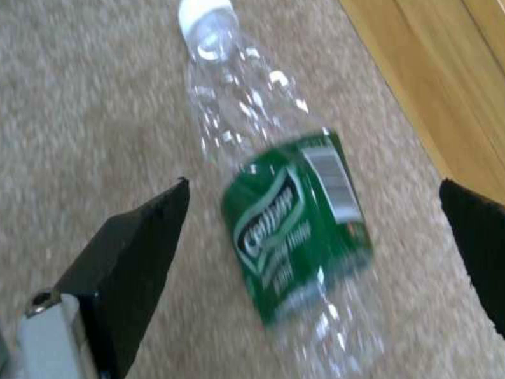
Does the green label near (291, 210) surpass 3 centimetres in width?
yes
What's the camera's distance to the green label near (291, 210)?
13.2 centimetres
